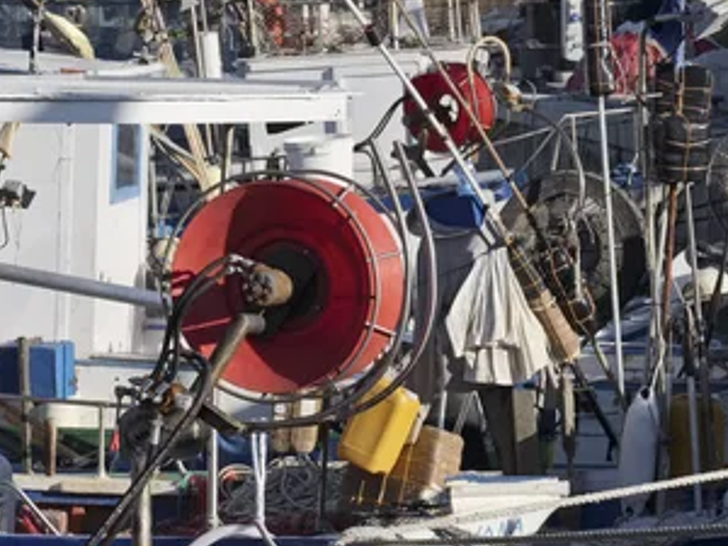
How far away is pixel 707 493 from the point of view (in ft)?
59.8

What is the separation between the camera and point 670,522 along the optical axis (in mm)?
17372

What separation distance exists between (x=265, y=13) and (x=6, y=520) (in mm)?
19986

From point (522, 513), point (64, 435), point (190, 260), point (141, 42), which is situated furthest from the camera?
point (141, 42)

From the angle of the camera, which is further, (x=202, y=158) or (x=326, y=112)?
(x=202, y=158)

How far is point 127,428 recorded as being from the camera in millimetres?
13326

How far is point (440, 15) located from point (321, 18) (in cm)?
1280

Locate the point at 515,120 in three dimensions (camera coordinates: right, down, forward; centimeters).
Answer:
(158, -159, 4449)

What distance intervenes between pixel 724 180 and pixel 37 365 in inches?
147

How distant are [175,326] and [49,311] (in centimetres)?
909

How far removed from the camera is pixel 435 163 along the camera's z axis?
31.8 metres

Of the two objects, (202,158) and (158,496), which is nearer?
(158,496)

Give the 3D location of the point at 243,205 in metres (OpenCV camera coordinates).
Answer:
(-0.37, -0.21, 13.04)

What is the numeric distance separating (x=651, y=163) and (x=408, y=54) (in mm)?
14725

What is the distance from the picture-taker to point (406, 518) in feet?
52.4

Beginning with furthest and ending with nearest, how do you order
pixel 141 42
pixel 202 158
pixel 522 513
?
pixel 141 42 > pixel 202 158 > pixel 522 513

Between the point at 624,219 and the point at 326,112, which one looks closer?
the point at 326,112

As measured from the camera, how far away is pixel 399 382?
1240 cm

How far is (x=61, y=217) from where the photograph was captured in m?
22.1

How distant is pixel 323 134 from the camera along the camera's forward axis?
826 inches

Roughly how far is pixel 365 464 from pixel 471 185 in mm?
2311

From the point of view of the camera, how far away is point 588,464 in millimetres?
19333

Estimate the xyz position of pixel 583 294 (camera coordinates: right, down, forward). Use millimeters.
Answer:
(984, 98, 19095)
